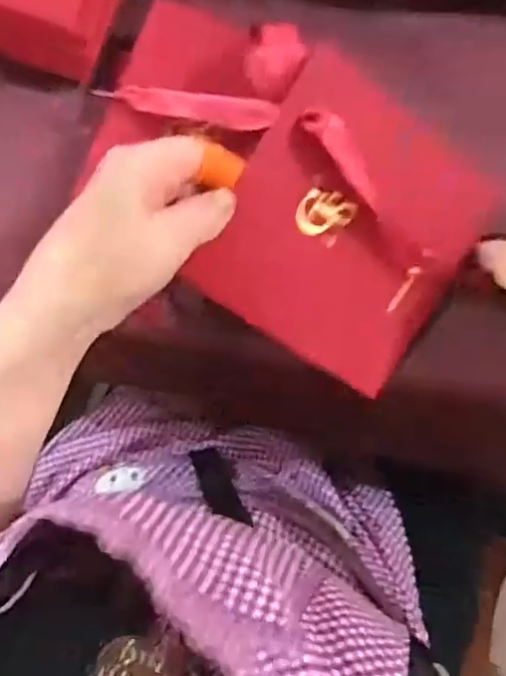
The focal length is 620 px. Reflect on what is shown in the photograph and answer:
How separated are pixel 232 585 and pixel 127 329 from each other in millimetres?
501

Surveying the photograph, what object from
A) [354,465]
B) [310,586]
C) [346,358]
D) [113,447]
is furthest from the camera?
[354,465]

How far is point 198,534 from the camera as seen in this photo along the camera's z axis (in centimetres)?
29.3

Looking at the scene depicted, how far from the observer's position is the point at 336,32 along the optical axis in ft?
1.41

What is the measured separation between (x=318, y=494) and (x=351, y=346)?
0.22 metres

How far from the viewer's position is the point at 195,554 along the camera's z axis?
28.0 cm

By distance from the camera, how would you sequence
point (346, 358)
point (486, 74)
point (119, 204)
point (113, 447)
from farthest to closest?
point (113, 447), point (486, 74), point (346, 358), point (119, 204)

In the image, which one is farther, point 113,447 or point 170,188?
point 113,447

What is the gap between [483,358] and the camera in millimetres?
410

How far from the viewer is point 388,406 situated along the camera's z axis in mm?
710

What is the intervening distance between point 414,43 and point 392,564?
0.39 m

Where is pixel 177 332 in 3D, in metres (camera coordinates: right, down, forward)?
(-0.094, -0.005, 0.759)

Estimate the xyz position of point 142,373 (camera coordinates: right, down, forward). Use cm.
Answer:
(-13.8, 4.6, 76.2)

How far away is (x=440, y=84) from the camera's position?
1.399 feet

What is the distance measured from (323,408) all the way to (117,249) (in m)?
0.51

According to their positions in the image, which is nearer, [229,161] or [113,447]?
[229,161]

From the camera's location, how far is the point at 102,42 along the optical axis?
1.242ft

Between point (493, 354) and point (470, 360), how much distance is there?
1.4 cm

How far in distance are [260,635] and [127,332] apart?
531 mm

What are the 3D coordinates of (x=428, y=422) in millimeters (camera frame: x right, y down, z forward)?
(191, 94, 682)

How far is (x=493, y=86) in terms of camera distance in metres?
0.41

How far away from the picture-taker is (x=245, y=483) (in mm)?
474

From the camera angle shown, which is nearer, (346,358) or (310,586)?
(310,586)
